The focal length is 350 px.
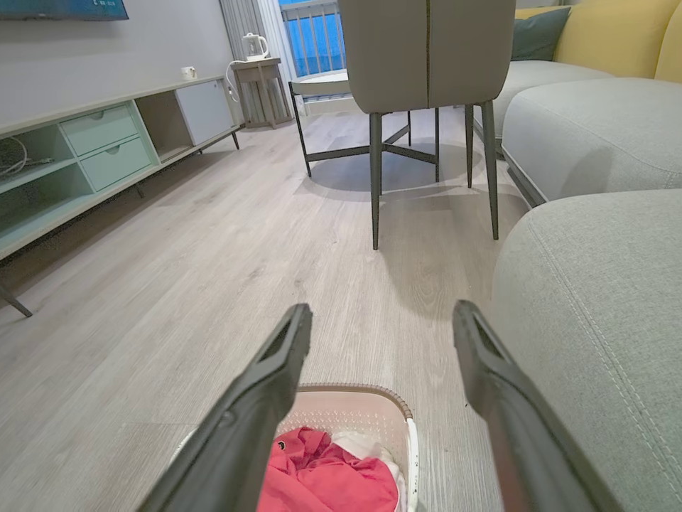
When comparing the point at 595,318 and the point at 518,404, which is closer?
the point at 518,404

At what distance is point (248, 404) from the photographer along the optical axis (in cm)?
7.7

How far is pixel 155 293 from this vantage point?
1.15 meters

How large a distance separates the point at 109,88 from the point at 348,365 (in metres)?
2.15

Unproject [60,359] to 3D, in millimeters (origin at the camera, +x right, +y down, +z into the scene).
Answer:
(-720, 267, 958)

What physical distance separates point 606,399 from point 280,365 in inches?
11.78

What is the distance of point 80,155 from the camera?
149.8cm

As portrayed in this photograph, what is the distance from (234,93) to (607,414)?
336.4cm

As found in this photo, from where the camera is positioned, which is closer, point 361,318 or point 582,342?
point 582,342

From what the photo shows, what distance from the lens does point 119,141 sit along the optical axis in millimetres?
1675

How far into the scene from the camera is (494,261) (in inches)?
37.16

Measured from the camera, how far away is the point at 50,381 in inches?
35.12

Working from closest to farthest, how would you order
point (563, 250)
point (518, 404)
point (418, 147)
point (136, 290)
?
point (518, 404)
point (563, 250)
point (136, 290)
point (418, 147)

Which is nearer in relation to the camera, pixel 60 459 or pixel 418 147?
pixel 60 459

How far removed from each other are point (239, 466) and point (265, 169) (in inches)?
85.42

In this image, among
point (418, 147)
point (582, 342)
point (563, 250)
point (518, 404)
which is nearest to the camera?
point (518, 404)

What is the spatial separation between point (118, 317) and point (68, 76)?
57.67 inches

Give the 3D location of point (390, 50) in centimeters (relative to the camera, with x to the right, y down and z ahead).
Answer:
(12.1, -50.3, 83.5)

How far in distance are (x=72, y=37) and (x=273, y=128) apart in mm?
1540

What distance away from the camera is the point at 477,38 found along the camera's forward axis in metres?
0.79

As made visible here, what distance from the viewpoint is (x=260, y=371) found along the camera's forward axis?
0.280 ft

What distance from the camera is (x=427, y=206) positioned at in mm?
1315

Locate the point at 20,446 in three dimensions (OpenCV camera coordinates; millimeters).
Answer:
(-643, 384, 739)
